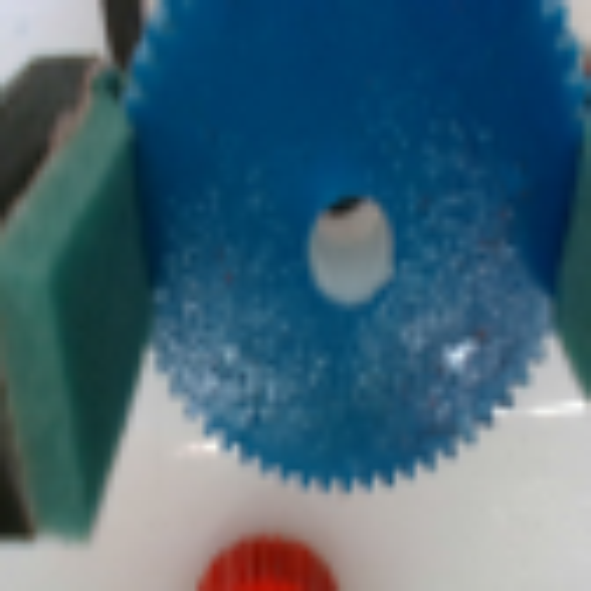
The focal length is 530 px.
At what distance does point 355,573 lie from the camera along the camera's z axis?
0.34m

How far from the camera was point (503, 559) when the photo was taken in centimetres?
33.0

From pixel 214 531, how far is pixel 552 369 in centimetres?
23.7

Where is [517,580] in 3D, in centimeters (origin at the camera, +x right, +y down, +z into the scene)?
(16.0, 20.6, 33.9)

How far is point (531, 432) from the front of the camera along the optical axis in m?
0.30

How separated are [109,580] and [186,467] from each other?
0.12 metres

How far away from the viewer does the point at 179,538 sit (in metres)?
0.33

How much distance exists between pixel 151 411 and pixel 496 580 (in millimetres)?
270

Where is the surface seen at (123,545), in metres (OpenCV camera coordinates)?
(-0.120, 0.171, 0.331)

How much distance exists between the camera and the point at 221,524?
325mm

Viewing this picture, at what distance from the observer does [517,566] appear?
333 millimetres

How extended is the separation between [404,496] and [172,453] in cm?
14.8

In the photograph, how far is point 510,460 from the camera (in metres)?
0.31

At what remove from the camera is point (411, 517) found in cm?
32.1
